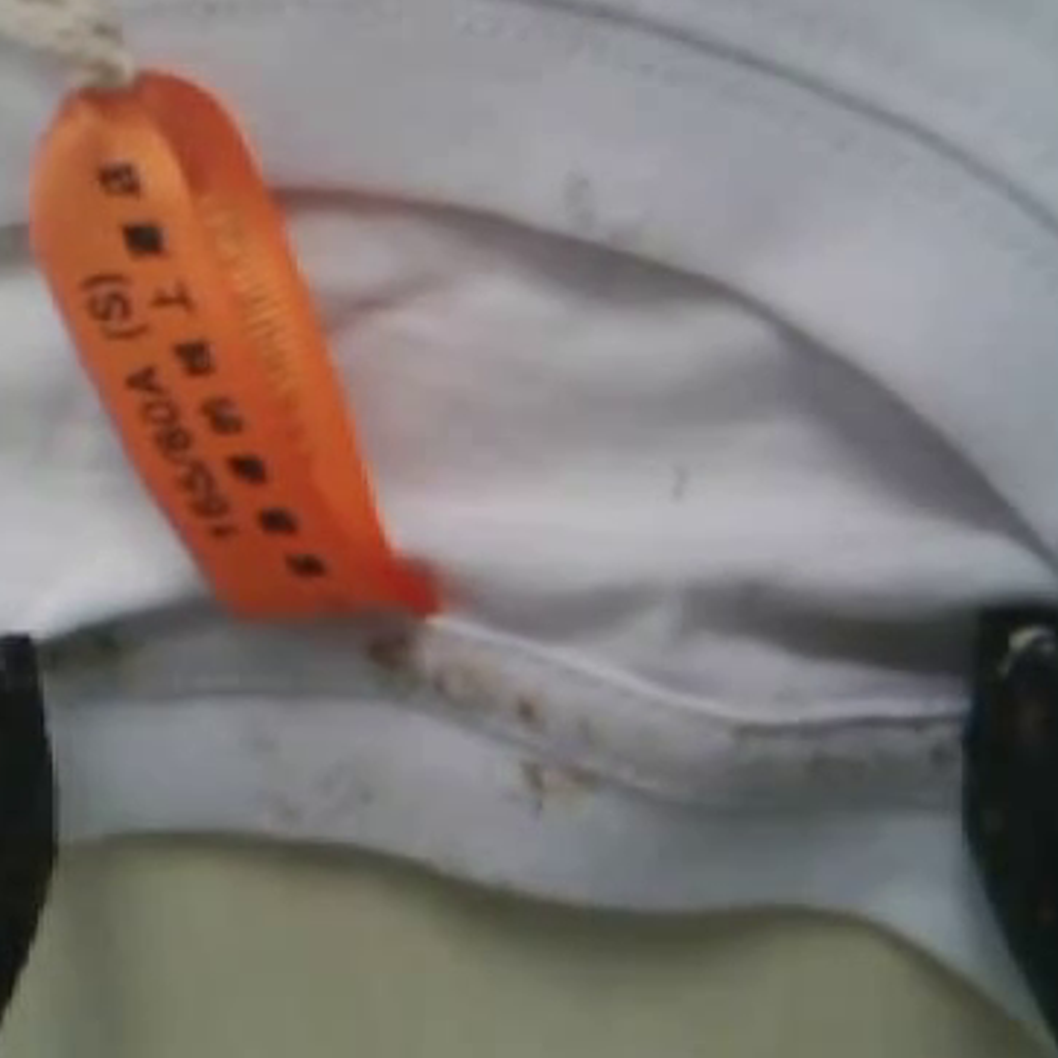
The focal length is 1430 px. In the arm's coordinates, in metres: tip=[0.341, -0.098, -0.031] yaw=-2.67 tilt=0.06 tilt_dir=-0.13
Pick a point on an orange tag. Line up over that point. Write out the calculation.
Orange tag: pixel (155, 222)
Where the gripper would land: (510, 731)
Gap right in the picture ≈ -0.024 m
Gap up in the picture ≈ 0.046 m
Picture right, in the arm's axes = (cos(yaw), sin(yaw)) = (cos(-2.67), sin(-2.67)) = (-0.891, -0.454)
Picture up, in the arm's axes = (-sin(yaw), cos(yaw)) = (0.454, -0.891)
Move = gap right × picture right + gap up × picture up = -0.024 × (-0.891, -0.454) + 0.046 × (0.454, -0.891) = (0.042, -0.030) m
New position = tip + move = (0.341, -0.098) + (0.042, -0.030) = (0.383, -0.128) m
Length of the move = √(0.042² + (-0.030)²) = 0.052 m
Lined up to begin with (within 0.02 m)? 0.052 ≥ 0.02, so no
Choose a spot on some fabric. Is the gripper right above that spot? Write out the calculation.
Fabric: pixel (840, 150)
Where the gripper would land: (510, 731)
Gap right in the picture ≈ 0.023 m
Gap up in the picture ≈ 0.050 m
Picture right, in the arm's axes = (cos(yaw), sin(yaw)) = (cos(-2.67), sin(-2.67)) = (-0.891, -0.454)
Picture up, in the arm's axes = (-sin(yaw), cos(yaw)) = (0.454, -0.891)
Move = gap right × picture right + gap up × picture up = 0.023 × (-0.891, -0.454) + 0.050 × (0.454, -0.891) = (0.002, -0.055) m
New position = tip + move = (0.341, -0.098) + (0.002, -0.055) = (0.343, -0.153) m
Length of the move = √(0.002² + (-0.055)²) = 0.055 m
Lined up (within 0.02 m)? 0.055 ≥ 0.02, so no
